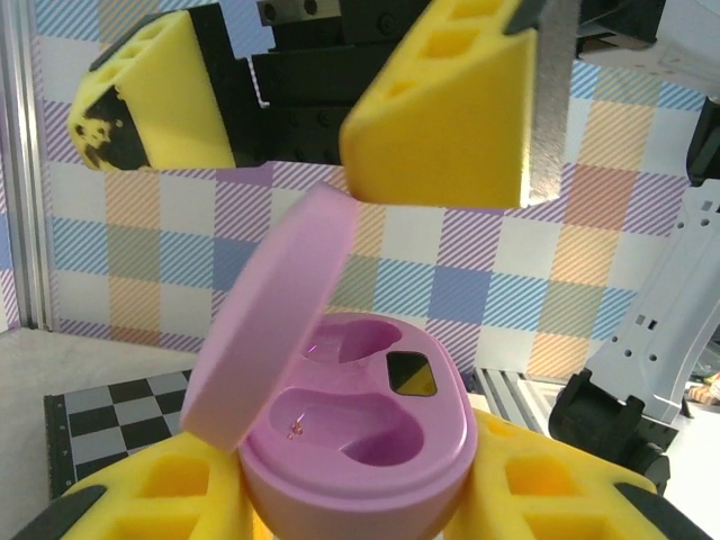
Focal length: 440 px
[request] Which is further off, the spot at pixel [371, 476] or the spot at pixel [419, 259]? Tell me briefly.
[reply] the spot at pixel [419, 259]
[request] i need the depth for the pale purple charging case at [371, 450]
[metres] Tell me briefly.
[reply] 0.073 metres.
[request] Could you estimate how far the spot at pixel [354, 320] is from the camera in metres? Tell me briefly.
[reply] 0.100 metres or so.
[request] Tell me the distance from the viewpoint to the spot at pixel [316, 216]. [metres] Tell me briefly.
[reply] Maybe 0.063 metres.
[request] depth of the spot at pixel [655, 92]
[metres] Answer in a sentence.
[reply] I'd estimate 0.606 metres.
